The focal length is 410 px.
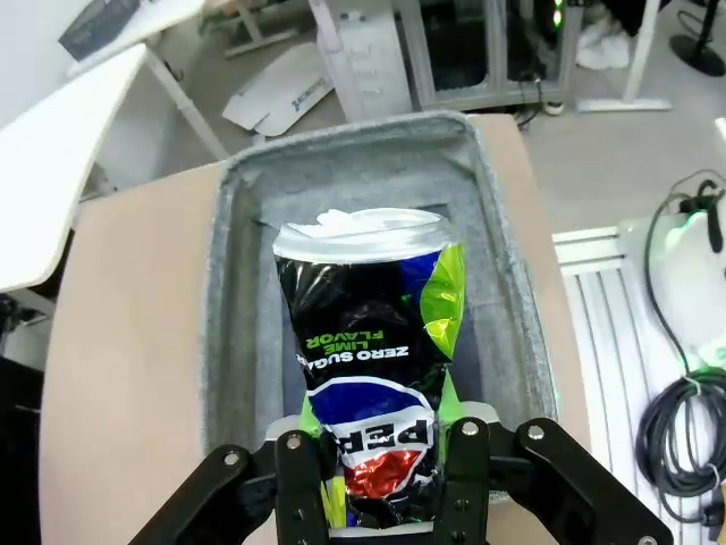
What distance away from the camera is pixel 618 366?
407mm

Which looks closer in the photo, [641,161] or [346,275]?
[346,275]

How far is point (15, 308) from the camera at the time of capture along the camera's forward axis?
4.351ft

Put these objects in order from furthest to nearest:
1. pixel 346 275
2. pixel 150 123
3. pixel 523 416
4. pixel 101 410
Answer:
1. pixel 150 123
2. pixel 101 410
3. pixel 523 416
4. pixel 346 275

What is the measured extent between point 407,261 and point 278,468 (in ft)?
0.20

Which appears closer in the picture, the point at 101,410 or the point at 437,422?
the point at 437,422

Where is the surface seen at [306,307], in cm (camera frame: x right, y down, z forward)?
(-1.4, 0.7, 10.0)

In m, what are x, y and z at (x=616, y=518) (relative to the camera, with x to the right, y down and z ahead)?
(0.055, 0.053, 0.067)

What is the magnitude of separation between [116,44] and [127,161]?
0.73 meters

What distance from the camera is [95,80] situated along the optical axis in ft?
2.27

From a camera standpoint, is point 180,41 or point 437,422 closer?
point 437,422

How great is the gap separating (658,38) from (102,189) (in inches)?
103.10

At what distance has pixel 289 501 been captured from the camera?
85 mm

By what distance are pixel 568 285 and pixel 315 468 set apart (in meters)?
0.45

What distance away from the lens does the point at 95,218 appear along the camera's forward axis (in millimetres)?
482

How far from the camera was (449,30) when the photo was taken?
1.40 m

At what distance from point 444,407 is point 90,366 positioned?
0.44m

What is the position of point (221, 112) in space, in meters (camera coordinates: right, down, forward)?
(-0.686, -0.796, 1.782)

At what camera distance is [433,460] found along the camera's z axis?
0.356ft

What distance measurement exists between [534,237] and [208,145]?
1.46 m

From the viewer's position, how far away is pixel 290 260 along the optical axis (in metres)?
0.10

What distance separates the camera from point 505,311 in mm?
312

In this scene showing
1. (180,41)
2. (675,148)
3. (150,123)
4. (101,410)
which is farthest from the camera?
(180,41)
